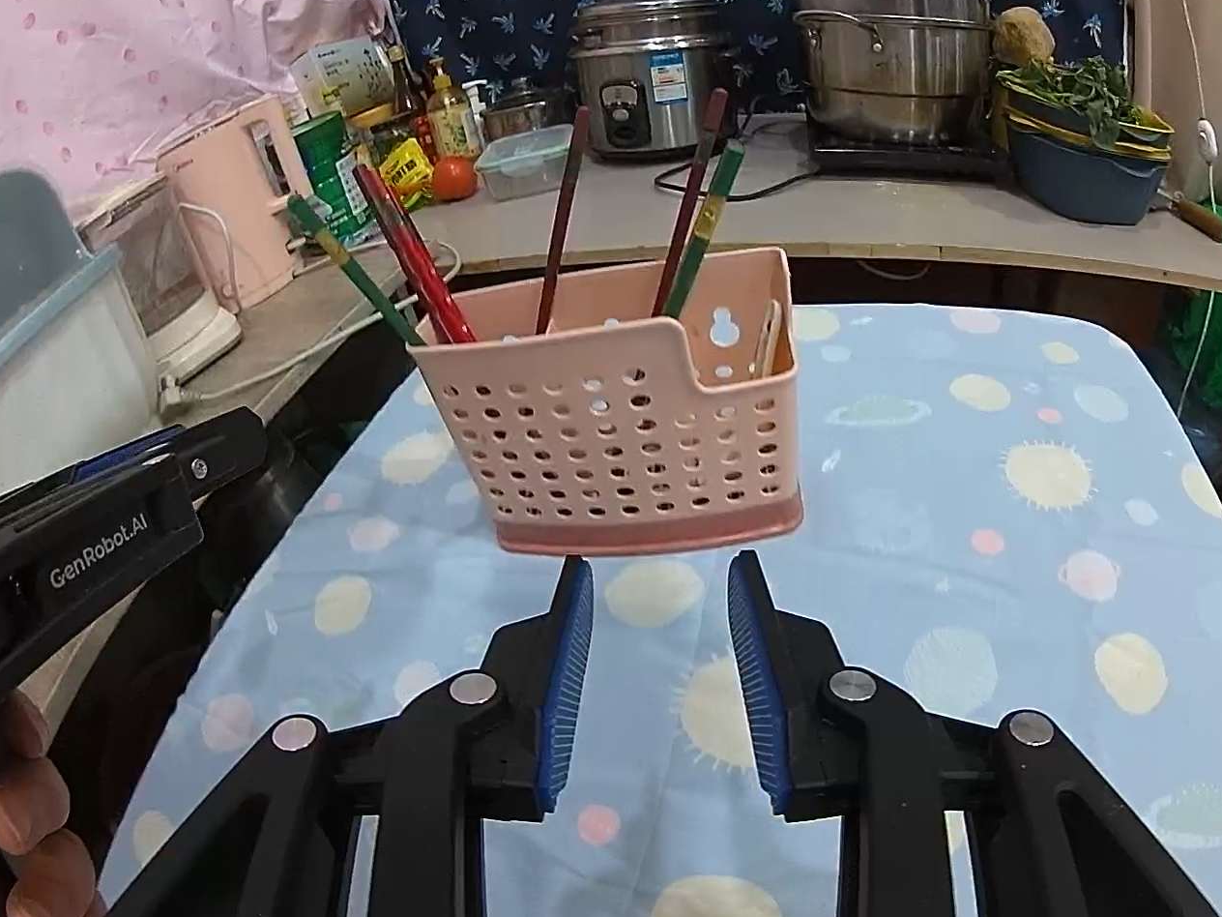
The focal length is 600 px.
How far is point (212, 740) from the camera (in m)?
0.256
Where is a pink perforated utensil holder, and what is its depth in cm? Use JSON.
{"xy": [625, 428], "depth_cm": 28.6}
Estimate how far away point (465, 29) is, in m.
0.997
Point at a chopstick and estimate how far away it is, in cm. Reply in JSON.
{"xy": [583, 114], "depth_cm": 26.8}
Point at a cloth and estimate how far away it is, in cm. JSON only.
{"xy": [1012, 534], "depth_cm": 29.7}
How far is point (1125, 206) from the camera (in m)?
0.528
